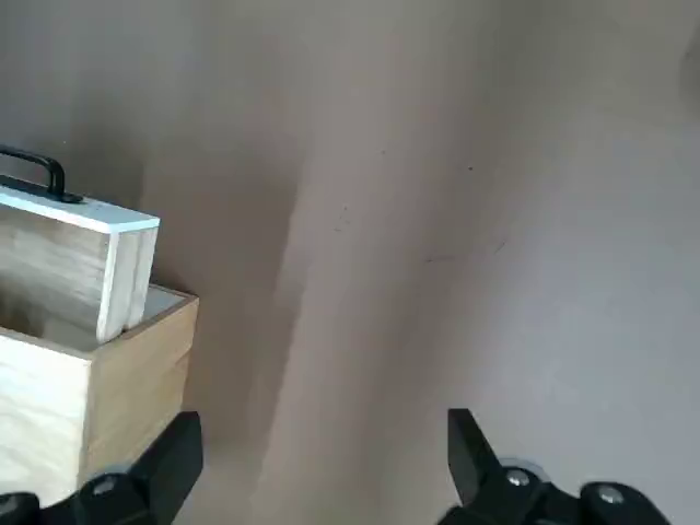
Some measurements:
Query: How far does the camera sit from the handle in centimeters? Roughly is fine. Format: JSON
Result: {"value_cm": 39}
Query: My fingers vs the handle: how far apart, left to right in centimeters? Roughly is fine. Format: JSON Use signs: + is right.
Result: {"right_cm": -27}
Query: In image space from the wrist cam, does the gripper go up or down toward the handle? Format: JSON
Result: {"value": "up"}
